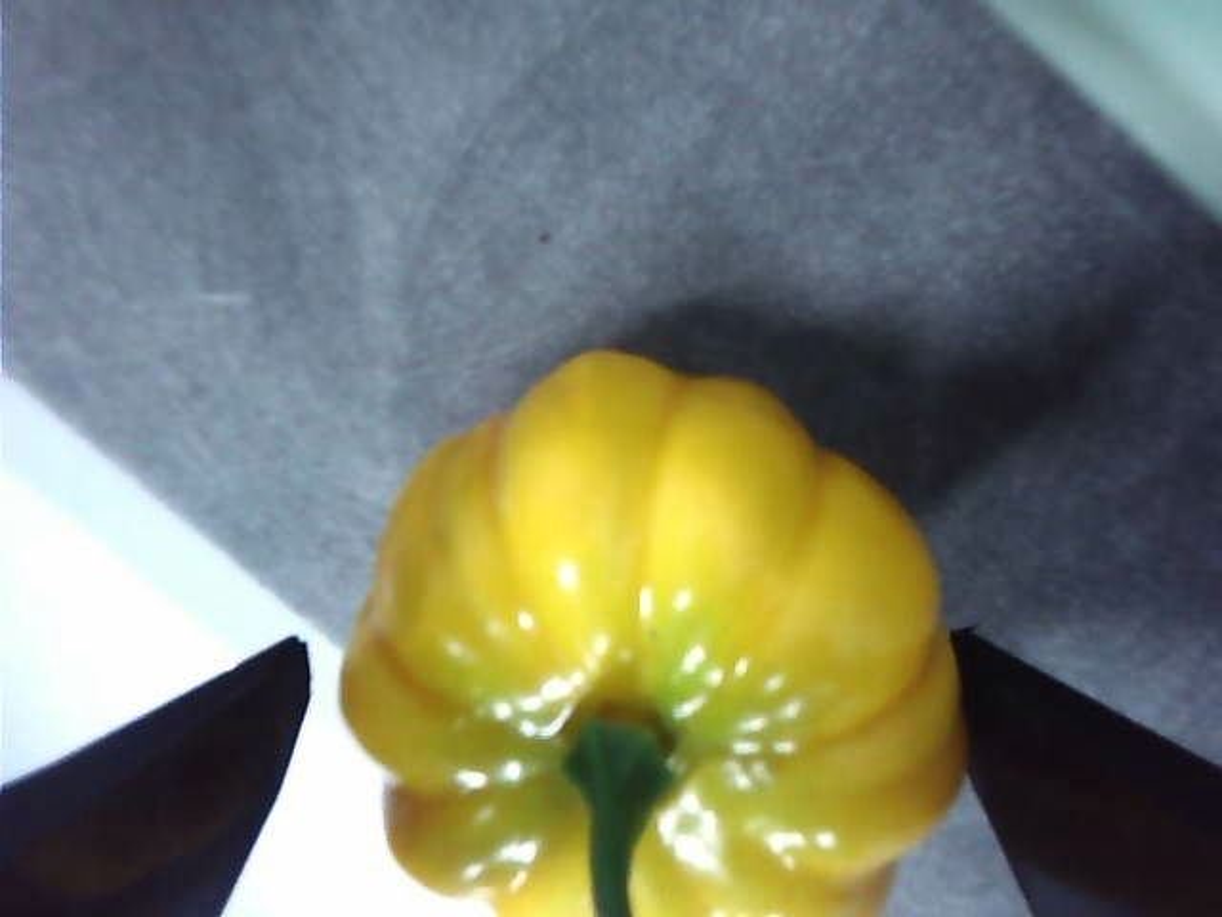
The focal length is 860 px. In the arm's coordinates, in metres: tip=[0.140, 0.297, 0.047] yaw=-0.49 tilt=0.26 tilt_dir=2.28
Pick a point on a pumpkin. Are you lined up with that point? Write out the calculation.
Pumpkin: at (659, 633)
Going straight down, the gripper lands at: (633, 662)
Gap right in the picture ≈ 0.010 m
Gap up in the picture ≈ 0.020 m
Picture right, in the arm's axes = (cos(yaw), sin(yaw)) = (cos(-0.49), sin(-0.49)) = (0.882, -0.471)
Picture up, in the arm's axes = (-sin(yaw), cos(yaw)) = (0.471, 0.882)
Move = gap right × picture right + gap up × picture up = 0.010 × (0.882, -0.471) + 0.020 × (0.471, 0.882) = (0.018, 0.013) m
Target = tip + move = (0.140, 0.297) + (0.018, 0.013) = (0.158, 0.310) m
Distance to move = √(0.018² + 0.013²) = 0.022 m
Lined up (within 0.02 m)? 0.022 ≥ 0.02, so no
